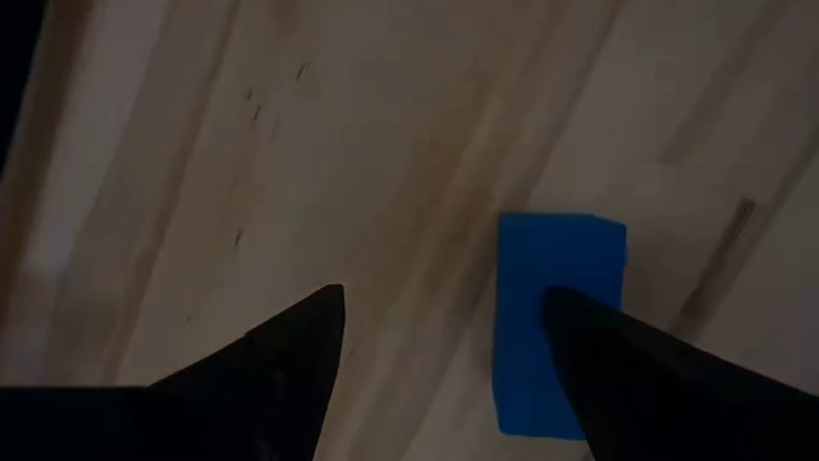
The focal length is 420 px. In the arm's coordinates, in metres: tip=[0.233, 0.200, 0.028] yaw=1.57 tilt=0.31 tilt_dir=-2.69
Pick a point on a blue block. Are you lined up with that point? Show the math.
Blue block: pixel (522, 320)
Going straight down, the gripper lands at: (455, 285)
Gap right in the image ≈ 0.019 m
Gap up in the image ≈ -0.004 m
Image right, in the arm's axes = (cos(yaw), sin(yaw)) = (cos(1.57), sin(1.57)) = (0.001, 1.000)
Image up, in the arm's axes = (-sin(yaw), cos(yaw)) = (-1.000, 0.001)
Move = gap right × image right + gap up × image up = 0.019 × (0.001, 1.000) + (-0.004) × (-1.000, 0.001) = (0.004, 0.019) m
Target = tip + move = (0.233, 0.200) + (0.004, 0.019) = (0.237, 0.219) m
Distance to move = √(0.004² + 0.019²) = 0.019 m
Lined up (within 0.02 m)? 0.019 < 0.02, so yes
